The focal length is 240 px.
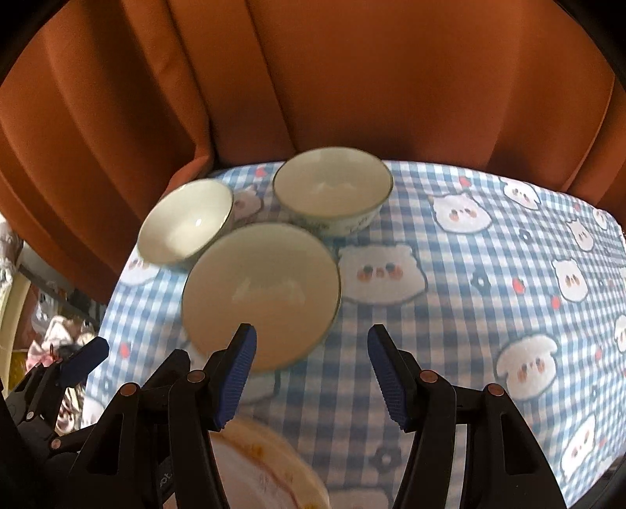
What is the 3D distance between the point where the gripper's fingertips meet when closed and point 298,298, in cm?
7.4

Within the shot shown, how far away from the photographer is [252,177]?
0.362 metres

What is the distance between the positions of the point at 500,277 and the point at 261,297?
27.6 centimetres

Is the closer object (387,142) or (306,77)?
(306,77)

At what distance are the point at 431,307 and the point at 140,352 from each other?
334mm

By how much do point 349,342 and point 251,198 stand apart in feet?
0.796

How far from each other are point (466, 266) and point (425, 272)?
0.190 feet

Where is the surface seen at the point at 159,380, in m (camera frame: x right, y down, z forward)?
(-0.066, 0.048, 0.081)

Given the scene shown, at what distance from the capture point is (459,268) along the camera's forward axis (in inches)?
9.48

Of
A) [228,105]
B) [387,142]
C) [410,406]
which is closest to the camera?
[410,406]

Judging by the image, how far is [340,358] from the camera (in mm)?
208

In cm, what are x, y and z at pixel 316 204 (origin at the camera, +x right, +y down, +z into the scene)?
(0.6, -7.4, 27.4)

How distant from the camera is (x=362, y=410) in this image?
0.590 feet

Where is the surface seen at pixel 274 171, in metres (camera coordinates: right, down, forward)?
(-0.059, -0.154, 0.360)

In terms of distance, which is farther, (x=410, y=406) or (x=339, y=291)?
(x=339, y=291)

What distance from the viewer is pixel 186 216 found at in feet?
0.888

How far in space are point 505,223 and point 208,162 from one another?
18.22 inches

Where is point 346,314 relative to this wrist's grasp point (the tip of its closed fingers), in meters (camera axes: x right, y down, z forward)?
(0.033, 0.008, 0.101)

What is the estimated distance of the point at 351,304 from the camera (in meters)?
0.235

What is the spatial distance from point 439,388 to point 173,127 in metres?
0.521

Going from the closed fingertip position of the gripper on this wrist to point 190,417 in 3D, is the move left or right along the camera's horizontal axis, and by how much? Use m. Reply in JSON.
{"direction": "left", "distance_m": 0.035}

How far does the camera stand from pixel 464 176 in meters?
0.319

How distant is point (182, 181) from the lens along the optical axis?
327mm

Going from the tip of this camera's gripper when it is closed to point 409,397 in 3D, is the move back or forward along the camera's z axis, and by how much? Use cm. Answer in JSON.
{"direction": "back", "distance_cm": 6.5}

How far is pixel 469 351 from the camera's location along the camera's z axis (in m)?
0.192

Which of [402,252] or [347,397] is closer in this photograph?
[347,397]

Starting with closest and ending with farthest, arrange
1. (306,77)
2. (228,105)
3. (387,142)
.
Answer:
(306,77) < (228,105) < (387,142)
